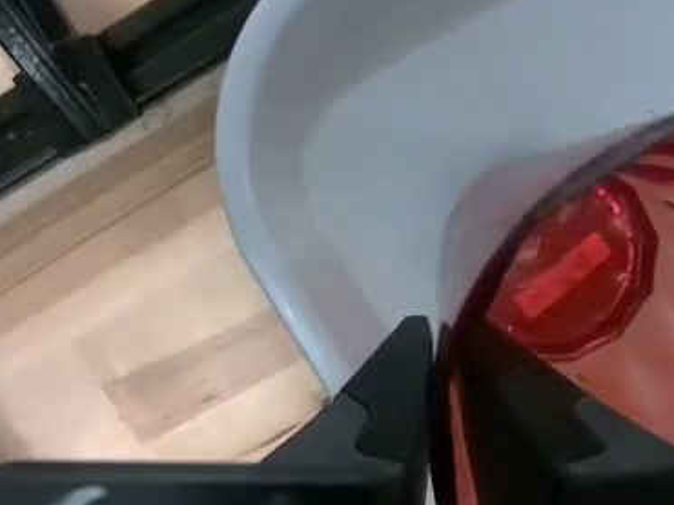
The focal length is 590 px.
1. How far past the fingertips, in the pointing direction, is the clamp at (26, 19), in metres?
0.063
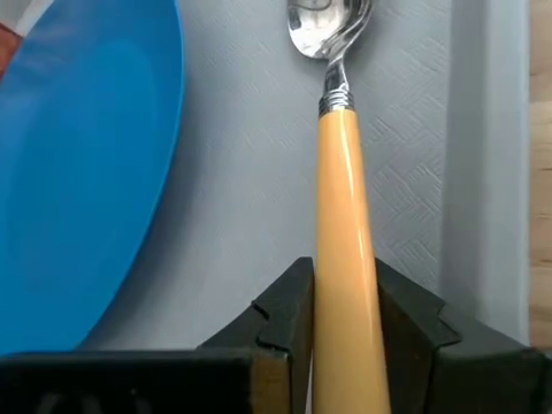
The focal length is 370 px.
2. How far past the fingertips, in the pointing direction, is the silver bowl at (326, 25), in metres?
0.061
